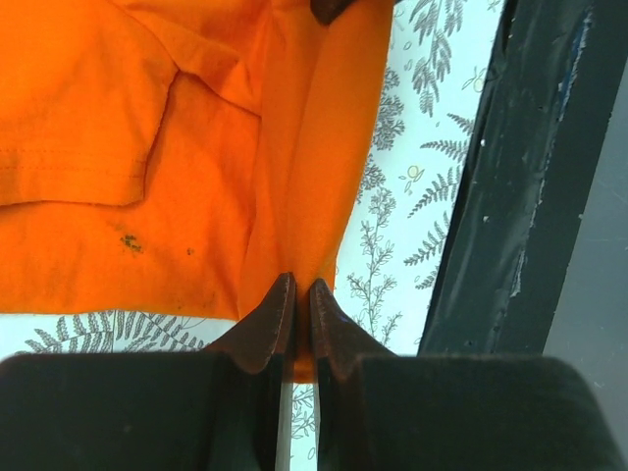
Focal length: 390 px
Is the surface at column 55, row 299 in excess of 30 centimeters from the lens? Nope.
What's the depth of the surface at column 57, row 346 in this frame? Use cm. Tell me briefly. The surface at column 57, row 346 sits 17.5 centimeters from the camera.
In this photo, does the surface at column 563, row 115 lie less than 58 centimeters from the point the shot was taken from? Yep.
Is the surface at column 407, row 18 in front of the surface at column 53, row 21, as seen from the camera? Nope.
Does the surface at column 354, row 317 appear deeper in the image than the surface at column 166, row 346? Yep.
